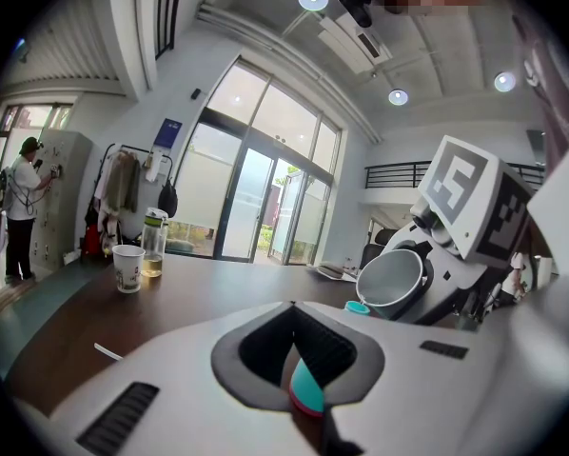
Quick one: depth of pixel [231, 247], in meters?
Roughly 2.732 m

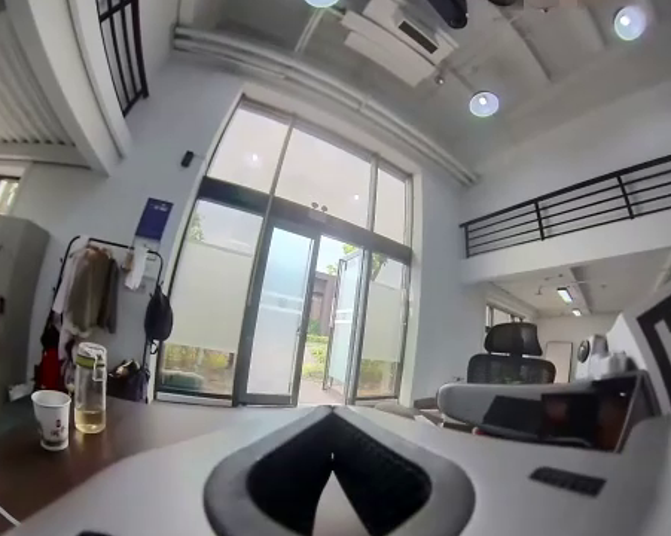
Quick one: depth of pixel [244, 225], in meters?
Roughly 2.822 m

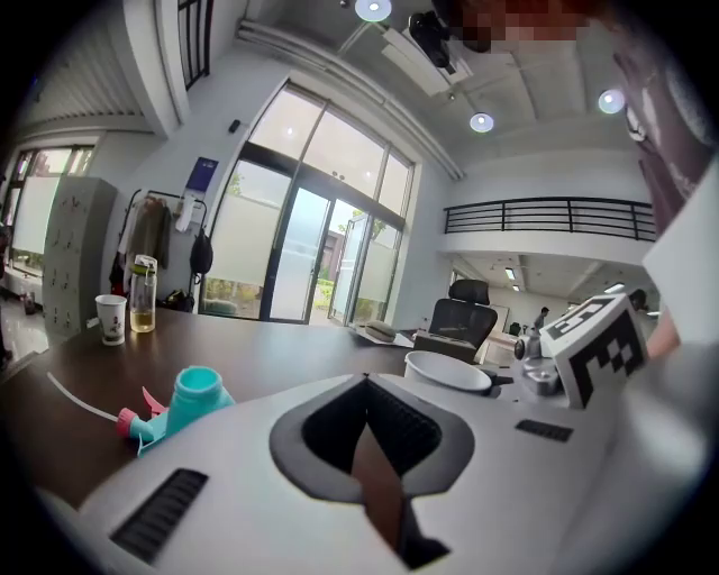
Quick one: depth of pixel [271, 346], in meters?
Roughly 0.416 m

